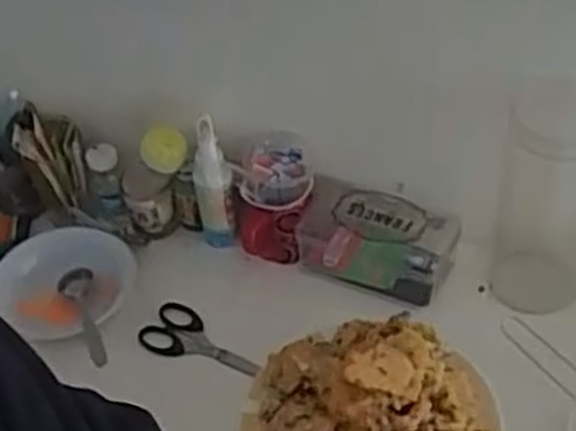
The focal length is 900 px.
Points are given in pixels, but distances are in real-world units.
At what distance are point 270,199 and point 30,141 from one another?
10.27 inches

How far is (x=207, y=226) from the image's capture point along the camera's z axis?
0.936 metres

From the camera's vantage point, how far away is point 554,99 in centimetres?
73.7

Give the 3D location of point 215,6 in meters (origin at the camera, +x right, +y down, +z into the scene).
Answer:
(-0.060, -0.175, 0.767)

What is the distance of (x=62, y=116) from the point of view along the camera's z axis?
3.091 feet

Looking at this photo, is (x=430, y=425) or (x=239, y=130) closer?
(x=430, y=425)

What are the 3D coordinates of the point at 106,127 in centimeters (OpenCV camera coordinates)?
(-18.5, -8.9, 93.0)

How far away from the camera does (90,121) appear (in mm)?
934

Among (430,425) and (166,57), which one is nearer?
(430,425)

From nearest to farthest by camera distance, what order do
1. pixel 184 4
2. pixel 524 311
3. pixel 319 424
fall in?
1. pixel 319 424
2. pixel 184 4
3. pixel 524 311

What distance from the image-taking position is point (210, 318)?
948 mm

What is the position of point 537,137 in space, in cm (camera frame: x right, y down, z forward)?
(20.4, -6.3, 73.5)

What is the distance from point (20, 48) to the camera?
89.2 cm

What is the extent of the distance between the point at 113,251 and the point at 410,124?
0.336 meters

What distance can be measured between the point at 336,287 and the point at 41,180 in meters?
0.338

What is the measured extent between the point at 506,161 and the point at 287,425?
289 mm

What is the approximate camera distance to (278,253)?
908 mm

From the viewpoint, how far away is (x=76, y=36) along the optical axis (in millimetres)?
850

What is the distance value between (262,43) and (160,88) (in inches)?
5.21

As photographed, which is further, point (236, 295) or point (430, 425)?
point (236, 295)

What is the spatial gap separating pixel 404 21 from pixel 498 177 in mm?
162

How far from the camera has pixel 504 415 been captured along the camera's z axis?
2.512 feet

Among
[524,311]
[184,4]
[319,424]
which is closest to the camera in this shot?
[319,424]
